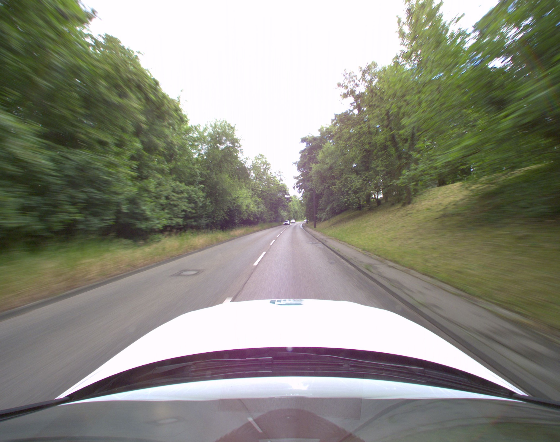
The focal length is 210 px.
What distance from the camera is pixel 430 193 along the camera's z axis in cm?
1684

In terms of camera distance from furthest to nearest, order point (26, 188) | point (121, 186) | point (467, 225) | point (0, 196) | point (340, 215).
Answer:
point (340, 215)
point (121, 186)
point (467, 225)
point (26, 188)
point (0, 196)

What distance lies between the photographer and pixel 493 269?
4232 mm

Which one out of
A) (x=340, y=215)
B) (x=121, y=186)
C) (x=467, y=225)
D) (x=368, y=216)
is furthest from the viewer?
(x=340, y=215)

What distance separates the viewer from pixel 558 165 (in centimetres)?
507

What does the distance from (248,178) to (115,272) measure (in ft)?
45.7

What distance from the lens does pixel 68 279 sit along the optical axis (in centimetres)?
460

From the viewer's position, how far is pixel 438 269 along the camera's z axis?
506 centimetres

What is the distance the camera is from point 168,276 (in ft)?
19.2

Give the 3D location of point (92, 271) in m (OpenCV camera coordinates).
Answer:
(-4.78, 1.28, 5.22)

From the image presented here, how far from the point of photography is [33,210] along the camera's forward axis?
503 cm

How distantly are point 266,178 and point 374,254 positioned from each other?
41412 mm

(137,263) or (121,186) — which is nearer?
(137,263)

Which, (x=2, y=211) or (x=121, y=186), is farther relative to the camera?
(x=121, y=186)

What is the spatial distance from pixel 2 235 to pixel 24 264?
1243mm

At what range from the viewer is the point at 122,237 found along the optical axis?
10623 millimetres

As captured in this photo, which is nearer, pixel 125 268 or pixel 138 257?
pixel 125 268

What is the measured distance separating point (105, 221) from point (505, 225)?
1282 centimetres

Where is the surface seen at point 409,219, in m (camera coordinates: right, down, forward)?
(7.06, 0.00, 11.78)

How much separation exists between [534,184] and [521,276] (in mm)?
7902

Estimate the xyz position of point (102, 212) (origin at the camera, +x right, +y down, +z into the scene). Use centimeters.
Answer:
(-631, -26, 728)

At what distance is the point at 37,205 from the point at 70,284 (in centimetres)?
227

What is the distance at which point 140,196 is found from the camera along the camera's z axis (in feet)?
30.1
